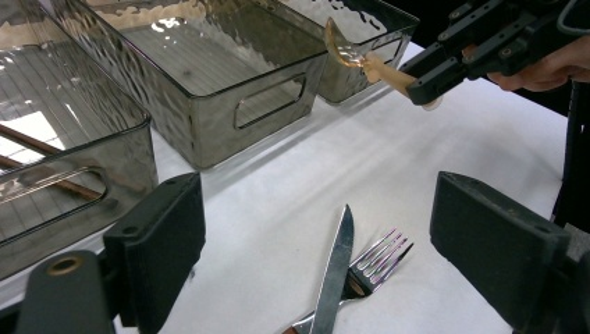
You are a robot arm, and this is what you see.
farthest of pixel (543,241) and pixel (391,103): pixel (391,103)
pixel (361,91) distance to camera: 384 millimeters
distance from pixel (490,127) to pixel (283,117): 286 millimeters
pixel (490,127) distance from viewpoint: 393 millimeters
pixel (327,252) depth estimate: 226 millimeters
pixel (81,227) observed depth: 188 millimeters
